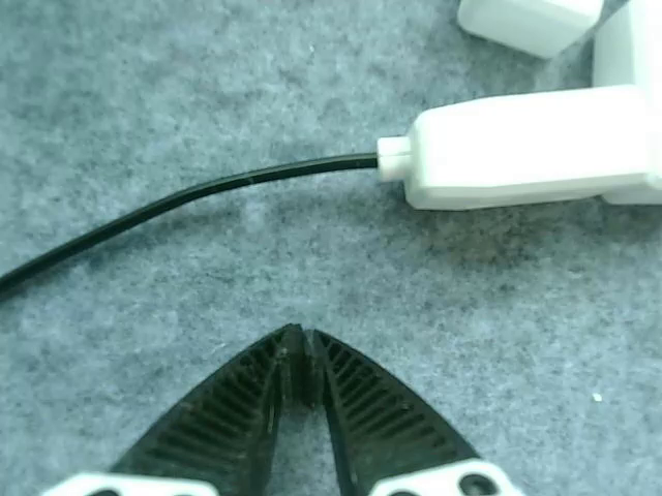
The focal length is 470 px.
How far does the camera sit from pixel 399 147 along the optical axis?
0.345 feet

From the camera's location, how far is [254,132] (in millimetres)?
121

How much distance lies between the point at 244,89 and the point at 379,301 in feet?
0.214

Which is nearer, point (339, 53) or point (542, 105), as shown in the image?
point (542, 105)

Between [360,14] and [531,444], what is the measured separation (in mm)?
122

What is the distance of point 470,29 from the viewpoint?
4.82 inches

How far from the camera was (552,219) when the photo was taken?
12.5 cm

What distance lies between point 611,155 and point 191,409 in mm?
100

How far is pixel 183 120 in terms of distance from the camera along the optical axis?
119 millimetres

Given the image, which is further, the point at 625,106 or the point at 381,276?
the point at 381,276

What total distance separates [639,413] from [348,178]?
101 mm

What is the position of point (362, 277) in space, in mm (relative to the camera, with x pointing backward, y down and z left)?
(-122, 8, -5)

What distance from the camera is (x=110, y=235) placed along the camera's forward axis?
0.114m

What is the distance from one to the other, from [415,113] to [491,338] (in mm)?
63

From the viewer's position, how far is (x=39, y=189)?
0.384 feet

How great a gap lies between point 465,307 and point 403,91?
60mm

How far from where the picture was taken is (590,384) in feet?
0.410

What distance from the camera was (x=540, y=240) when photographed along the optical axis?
12.5cm

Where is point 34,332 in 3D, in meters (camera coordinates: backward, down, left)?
(-0.117, 0.021, 0.077)

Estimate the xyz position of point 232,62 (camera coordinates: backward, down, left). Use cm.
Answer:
(-12.1, -4.8, 2.8)
